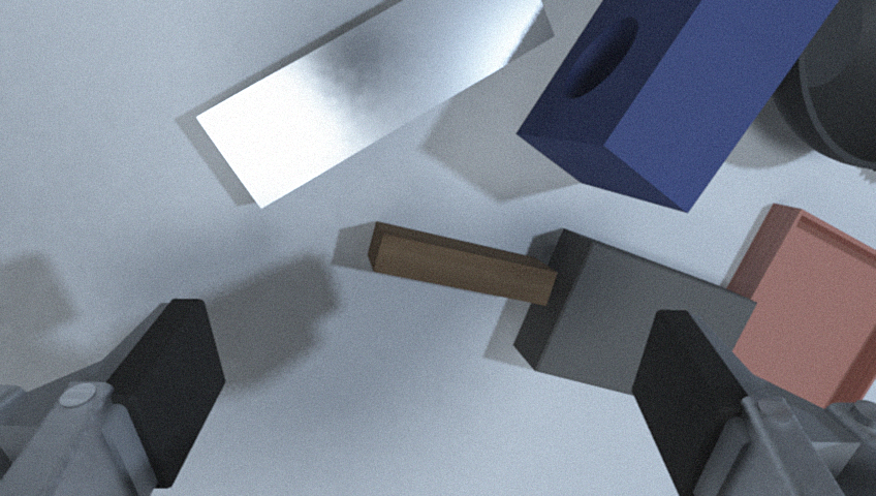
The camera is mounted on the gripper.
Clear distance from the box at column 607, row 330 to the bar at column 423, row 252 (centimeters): 0.6
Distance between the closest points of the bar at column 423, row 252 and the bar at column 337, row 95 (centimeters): 2.7
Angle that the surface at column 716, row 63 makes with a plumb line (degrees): 90
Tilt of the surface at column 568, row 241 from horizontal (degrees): 90
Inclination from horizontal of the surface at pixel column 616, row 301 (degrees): 0
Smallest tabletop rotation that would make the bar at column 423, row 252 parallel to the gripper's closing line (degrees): 15
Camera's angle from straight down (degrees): 21
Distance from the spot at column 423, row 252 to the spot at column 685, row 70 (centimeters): 9.7
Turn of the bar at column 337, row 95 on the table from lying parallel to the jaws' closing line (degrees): 30
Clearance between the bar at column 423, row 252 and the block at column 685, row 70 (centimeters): 3.7
